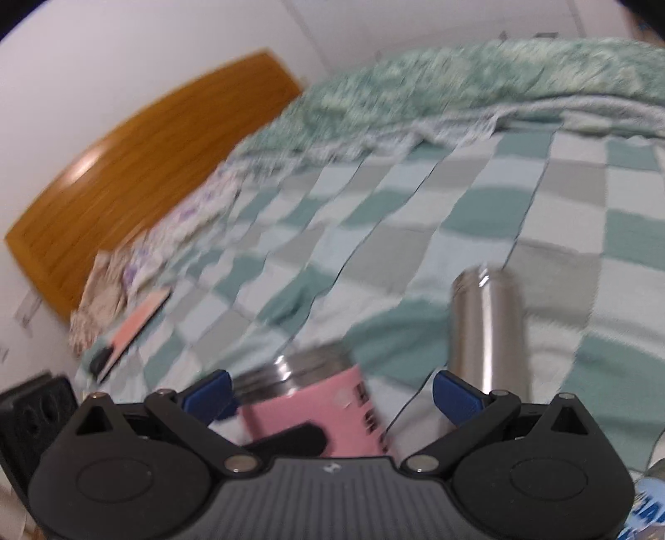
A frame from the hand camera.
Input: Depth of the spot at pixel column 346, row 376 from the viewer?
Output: Approximately 15.5 cm.
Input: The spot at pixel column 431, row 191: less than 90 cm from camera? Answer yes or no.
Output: Yes.
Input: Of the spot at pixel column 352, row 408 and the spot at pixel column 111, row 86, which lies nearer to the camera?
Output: The spot at pixel column 352, row 408.
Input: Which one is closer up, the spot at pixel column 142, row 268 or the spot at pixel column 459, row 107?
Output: The spot at pixel column 459, row 107.
